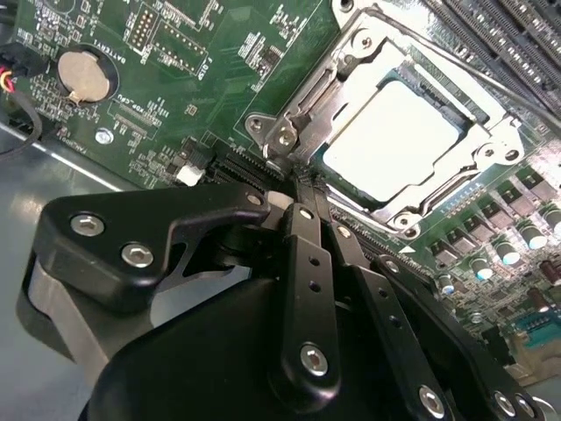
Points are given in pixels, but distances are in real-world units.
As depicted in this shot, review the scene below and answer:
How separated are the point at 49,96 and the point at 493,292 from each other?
24.6 cm

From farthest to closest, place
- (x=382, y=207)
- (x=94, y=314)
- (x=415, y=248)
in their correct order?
(x=415, y=248), (x=382, y=207), (x=94, y=314)

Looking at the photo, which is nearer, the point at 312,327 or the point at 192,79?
the point at 312,327

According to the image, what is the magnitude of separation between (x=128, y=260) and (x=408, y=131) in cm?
11.2

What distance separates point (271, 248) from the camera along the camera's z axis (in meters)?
0.11

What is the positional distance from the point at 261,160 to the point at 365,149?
4.6 centimetres

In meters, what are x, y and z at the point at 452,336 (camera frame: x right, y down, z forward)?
(0.048, 0.035, 0.095)

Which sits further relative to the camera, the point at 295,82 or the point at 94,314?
the point at 295,82

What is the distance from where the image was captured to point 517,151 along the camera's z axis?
144 mm

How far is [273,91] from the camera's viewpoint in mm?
139

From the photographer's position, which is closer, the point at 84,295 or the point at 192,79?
the point at 84,295

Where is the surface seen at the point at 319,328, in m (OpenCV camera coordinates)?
(0.008, 0.024, 0.070)

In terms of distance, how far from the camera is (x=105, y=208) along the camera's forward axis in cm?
7.7

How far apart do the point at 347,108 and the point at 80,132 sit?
0.12 meters

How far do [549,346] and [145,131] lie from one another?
9.76 inches

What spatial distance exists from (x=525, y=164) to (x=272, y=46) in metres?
0.12

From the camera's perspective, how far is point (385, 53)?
0.396 feet

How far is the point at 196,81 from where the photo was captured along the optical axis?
0.455 ft

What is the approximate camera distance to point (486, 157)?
0.14 metres

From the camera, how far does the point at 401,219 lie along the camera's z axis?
16.6 cm

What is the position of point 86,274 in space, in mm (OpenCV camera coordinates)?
(-37, 13, 66)

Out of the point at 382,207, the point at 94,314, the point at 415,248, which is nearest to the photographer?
the point at 94,314

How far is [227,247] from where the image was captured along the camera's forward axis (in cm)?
10.7
